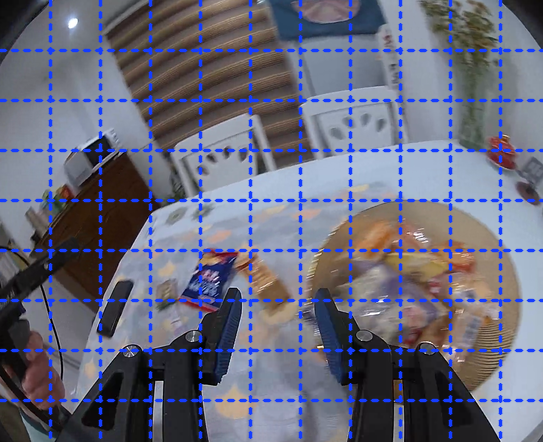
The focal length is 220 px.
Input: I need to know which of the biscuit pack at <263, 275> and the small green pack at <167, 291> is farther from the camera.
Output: small green pack
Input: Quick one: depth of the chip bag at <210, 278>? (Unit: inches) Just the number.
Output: 12.9
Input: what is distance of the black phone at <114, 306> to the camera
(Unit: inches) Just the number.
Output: 14.7
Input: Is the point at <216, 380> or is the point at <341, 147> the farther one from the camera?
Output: point at <341, 147>
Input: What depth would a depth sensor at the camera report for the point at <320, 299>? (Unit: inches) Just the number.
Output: 4.0
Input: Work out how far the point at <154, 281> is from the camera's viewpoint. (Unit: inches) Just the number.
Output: 15.6
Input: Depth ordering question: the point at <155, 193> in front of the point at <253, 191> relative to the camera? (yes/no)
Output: no
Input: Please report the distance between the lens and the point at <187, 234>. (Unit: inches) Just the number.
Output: 19.2
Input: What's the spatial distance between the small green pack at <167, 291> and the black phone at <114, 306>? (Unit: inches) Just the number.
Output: 7.3
